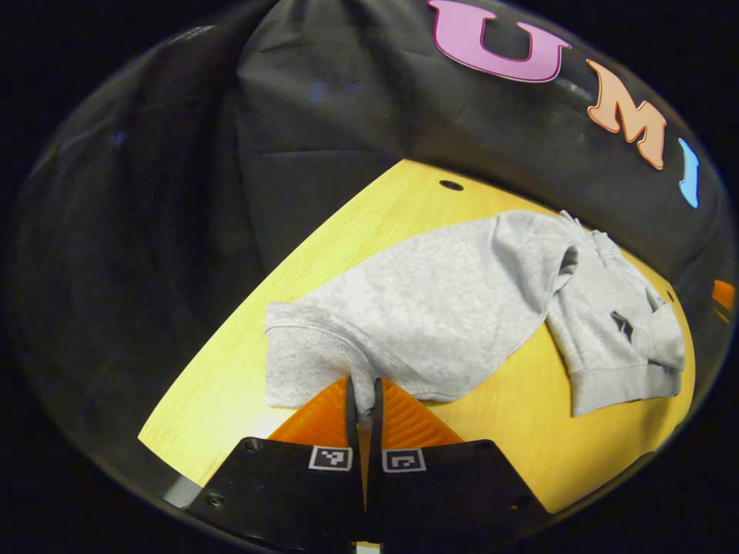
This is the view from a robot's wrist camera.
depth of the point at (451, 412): 148 millimeters
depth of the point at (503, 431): 133 millimeters
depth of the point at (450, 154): 509 millimeters
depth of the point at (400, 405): 106 millimeters
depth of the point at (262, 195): 534 millimeters
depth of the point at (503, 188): 520 millimeters
